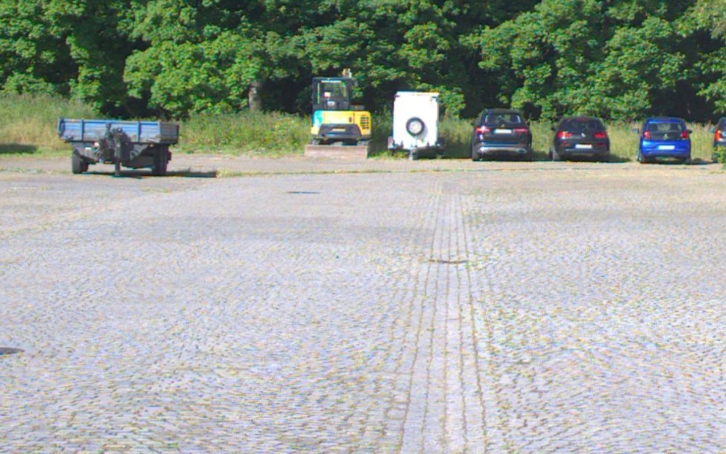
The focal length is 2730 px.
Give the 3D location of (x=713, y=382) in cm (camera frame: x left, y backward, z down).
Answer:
(-197, -1535, 87)

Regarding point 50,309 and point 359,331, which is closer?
point 359,331

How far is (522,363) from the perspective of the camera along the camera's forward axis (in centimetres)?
1689

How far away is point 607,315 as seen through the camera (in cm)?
2031

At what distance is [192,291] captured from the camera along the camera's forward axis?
75.1 ft

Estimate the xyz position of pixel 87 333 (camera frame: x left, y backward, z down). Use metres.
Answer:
(1.83, -18.35, 0.70)

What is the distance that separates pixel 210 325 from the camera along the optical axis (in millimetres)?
19195

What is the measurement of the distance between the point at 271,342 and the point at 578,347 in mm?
2009

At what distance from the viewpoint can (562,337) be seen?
18.5 meters

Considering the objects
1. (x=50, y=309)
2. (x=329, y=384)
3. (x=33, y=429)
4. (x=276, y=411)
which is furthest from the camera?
(x=50, y=309)

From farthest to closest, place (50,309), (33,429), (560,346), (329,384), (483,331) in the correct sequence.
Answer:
(50,309), (483,331), (560,346), (329,384), (33,429)

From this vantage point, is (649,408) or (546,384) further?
(546,384)

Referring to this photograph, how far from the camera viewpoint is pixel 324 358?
55.6 feet

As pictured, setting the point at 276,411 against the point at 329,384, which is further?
the point at 329,384

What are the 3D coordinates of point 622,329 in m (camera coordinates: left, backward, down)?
(-1.80, -18.96, 0.71)

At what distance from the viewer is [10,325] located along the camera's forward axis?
19.2 meters

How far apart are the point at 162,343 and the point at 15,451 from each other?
18.7ft

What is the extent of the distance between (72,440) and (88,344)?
524 centimetres

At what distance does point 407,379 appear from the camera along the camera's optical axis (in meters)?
16.0

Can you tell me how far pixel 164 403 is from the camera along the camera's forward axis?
14008 millimetres

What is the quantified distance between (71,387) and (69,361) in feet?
5.54

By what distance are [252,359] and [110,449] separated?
4.57 meters

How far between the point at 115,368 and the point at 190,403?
80.8 inches
